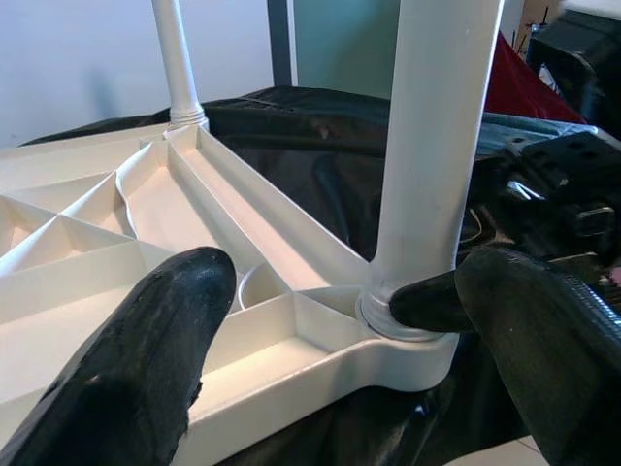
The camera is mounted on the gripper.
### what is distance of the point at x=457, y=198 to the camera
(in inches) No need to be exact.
About 6 inches from the camera.

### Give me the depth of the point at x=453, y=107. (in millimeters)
About 146 millimeters from the camera.

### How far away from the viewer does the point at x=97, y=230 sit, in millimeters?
I'd say 285 millimeters.

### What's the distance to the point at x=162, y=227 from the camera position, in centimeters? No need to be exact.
Roughly 32 centimeters from the viewpoint.

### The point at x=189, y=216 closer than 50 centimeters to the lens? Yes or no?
Yes

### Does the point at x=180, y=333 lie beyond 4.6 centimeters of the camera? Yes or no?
Yes

